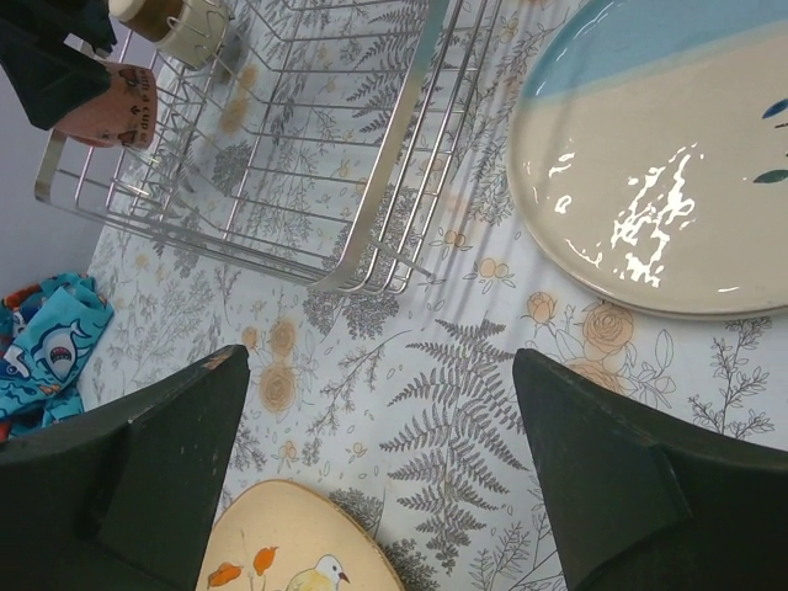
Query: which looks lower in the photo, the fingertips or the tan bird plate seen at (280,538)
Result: the tan bird plate seen at (280,538)
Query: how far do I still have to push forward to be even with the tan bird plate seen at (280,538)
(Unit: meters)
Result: 0.008
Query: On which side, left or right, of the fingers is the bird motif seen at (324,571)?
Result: left
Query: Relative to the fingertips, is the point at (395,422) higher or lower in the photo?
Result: lower
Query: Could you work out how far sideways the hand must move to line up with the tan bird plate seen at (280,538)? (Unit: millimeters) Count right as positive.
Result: -75
